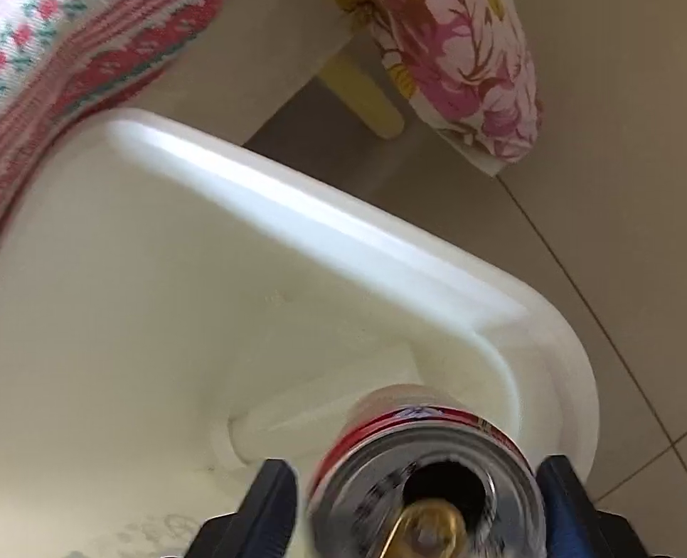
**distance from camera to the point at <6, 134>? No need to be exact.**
14 cm

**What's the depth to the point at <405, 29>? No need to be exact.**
27 cm

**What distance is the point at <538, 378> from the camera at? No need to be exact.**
14 cm

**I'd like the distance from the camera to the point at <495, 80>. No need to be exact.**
28 cm

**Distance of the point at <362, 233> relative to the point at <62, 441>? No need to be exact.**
20 cm

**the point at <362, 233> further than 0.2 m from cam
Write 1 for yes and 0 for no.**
0

